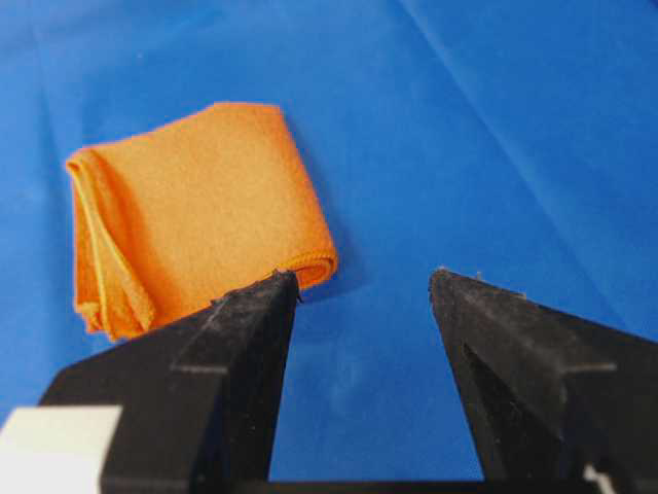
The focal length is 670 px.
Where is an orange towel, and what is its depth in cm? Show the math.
Position in the image: (196, 211)
Endpoints: (75, 248), (311, 182)
Size in the image = sqrt((311 - 75)**2 + (248 - 182)**2) = 245 px
True size ~ 13.7 cm
Distance = focal length * true size / size in the image = 670 * 13.7 / 245 = 37.5 cm
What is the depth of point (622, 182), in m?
0.388
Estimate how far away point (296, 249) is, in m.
0.349
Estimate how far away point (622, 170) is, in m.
0.394
